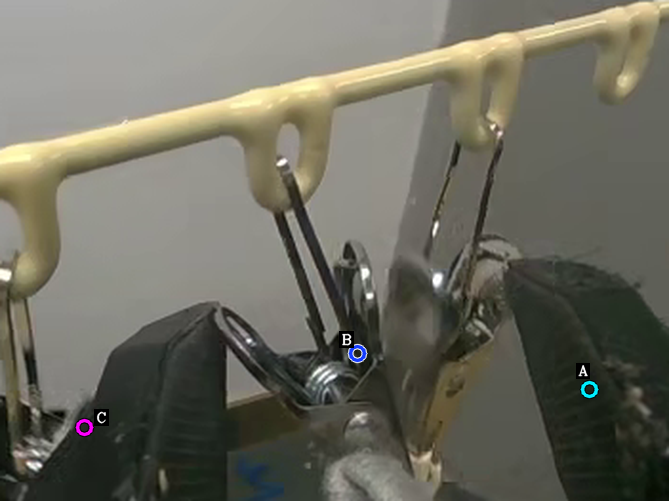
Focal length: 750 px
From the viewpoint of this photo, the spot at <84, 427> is 77 mm away.
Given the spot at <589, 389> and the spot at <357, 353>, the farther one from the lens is the spot at <357, 353>.
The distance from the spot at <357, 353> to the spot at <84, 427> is 55 mm.
